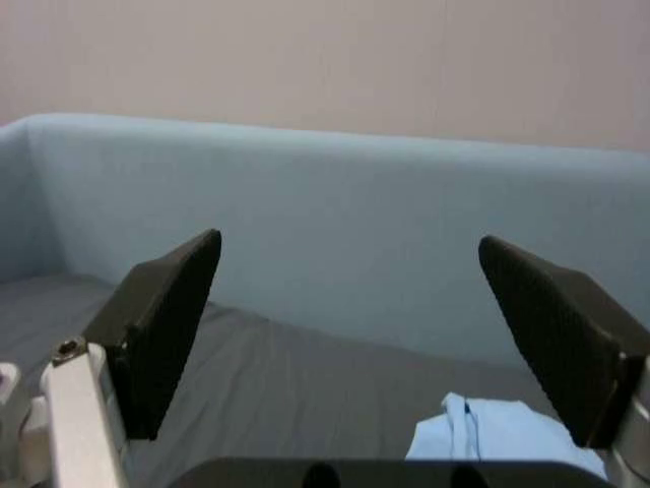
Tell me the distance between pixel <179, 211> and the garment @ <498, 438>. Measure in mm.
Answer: 762 mm
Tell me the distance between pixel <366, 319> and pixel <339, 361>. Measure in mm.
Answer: 137 mm
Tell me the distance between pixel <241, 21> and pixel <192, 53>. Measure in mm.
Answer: 158 mm
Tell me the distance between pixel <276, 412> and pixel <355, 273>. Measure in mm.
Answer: 308 mm
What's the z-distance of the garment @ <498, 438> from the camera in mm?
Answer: 386 mm
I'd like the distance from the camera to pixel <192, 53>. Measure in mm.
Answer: 902 mm
